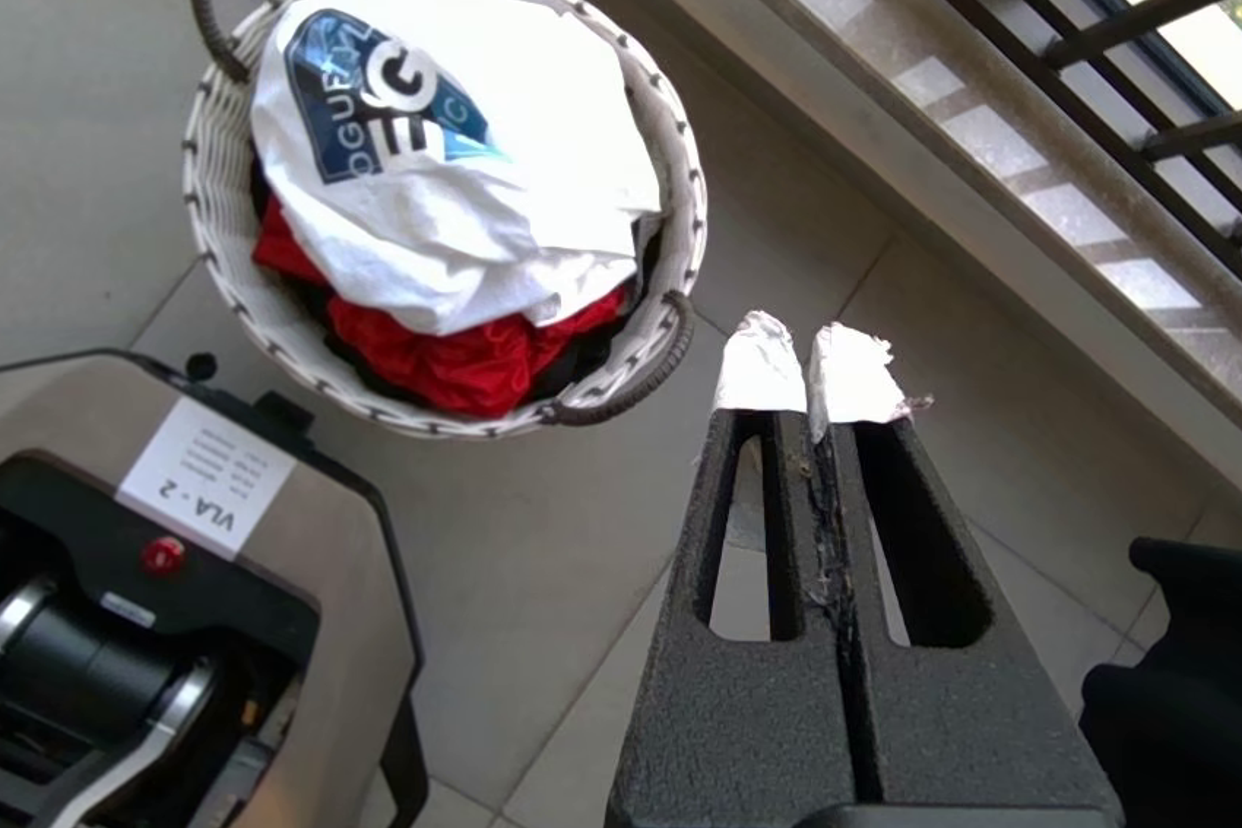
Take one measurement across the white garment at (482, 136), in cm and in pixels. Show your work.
Physical size ≈ 28.4 cm
Endpoints: (283, 201), (624, 91)
Size in pixels = √((624 − 283)² + (201 − 91)²) = 358 px
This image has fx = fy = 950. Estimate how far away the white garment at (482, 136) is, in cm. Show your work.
Depth = focal length × physical size ÷ size in pixels = 950 × 28.4 ÷ 358 = 75.4 cm
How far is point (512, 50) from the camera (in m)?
0.745
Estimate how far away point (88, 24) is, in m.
1.121
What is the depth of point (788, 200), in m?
1.287
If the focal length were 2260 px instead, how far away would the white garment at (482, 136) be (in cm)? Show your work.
Depth = focal length × physical size ÷ size in pixels = 2260 × 28.4 ÷ 358 = 179.3 cm
